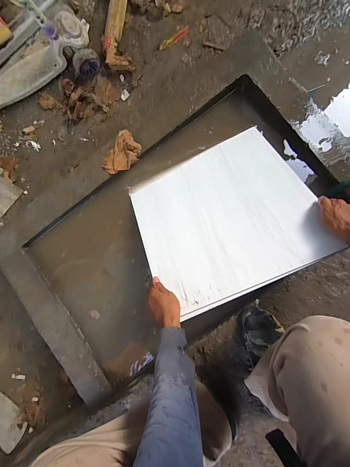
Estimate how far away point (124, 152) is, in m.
0.78
